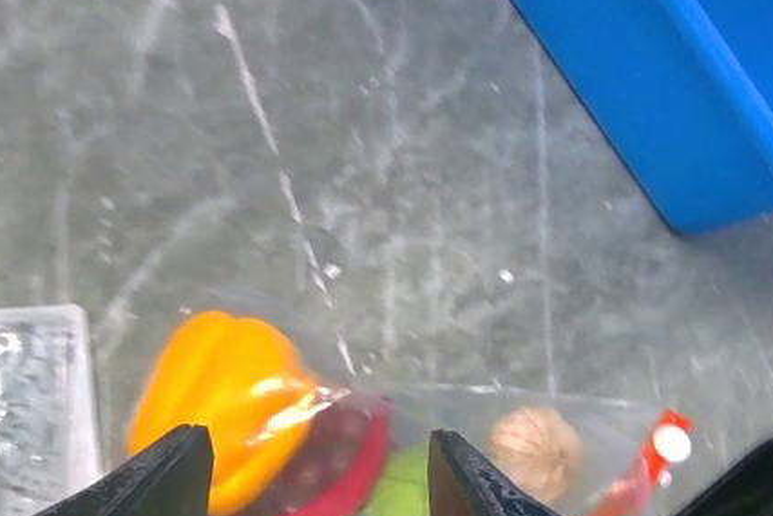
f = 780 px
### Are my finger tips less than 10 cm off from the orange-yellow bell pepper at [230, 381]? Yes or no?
No.

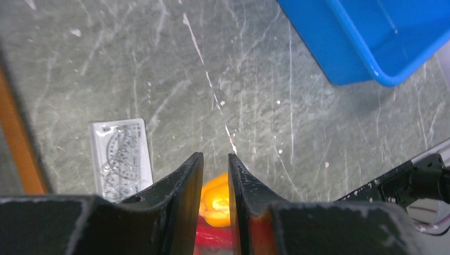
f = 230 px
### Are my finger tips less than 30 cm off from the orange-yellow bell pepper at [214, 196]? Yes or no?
Yes.

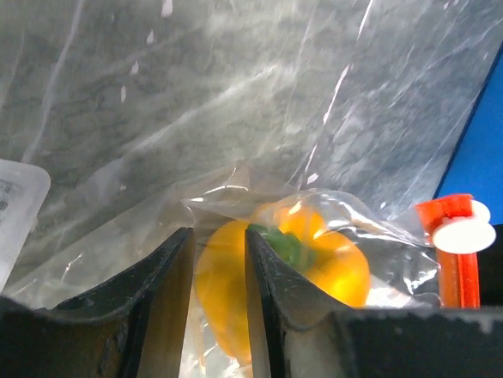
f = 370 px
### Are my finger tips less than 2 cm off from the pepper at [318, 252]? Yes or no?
No.

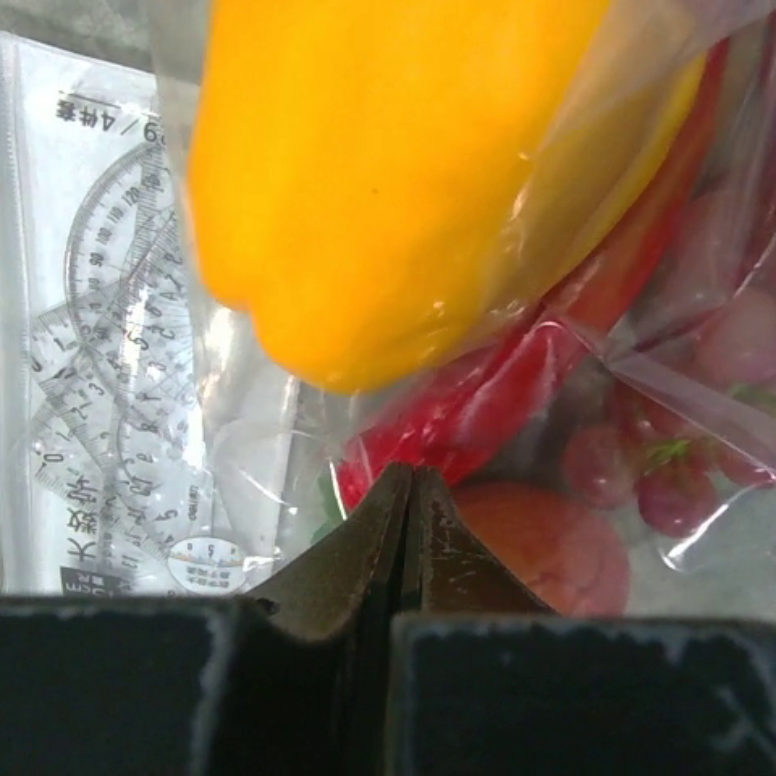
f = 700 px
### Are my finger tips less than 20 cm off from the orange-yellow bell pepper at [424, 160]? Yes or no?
Yes.

